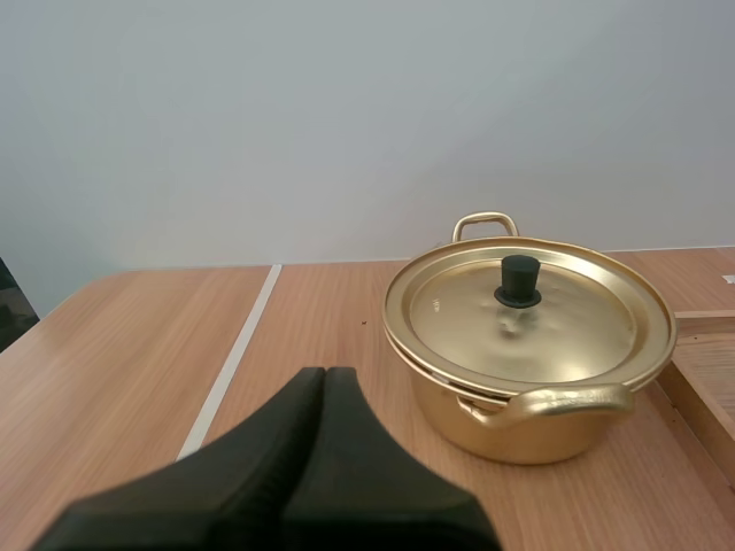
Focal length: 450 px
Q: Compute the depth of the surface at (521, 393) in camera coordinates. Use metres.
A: 0.199 metres
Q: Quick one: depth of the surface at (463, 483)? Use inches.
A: 9.9 inches
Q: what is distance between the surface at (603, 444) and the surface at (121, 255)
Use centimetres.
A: 50.9 centimetres
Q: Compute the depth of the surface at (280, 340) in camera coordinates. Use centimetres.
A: 38.1 centimetres
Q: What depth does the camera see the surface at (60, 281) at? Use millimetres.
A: 535 millimetres
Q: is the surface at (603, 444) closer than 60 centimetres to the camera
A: yep
